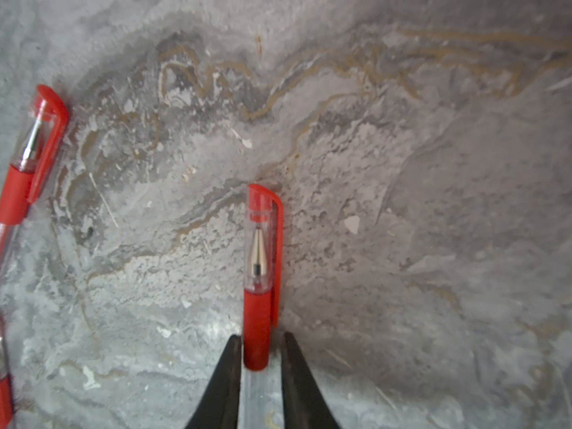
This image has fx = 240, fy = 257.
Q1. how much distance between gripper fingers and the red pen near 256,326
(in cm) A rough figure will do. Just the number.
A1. 1

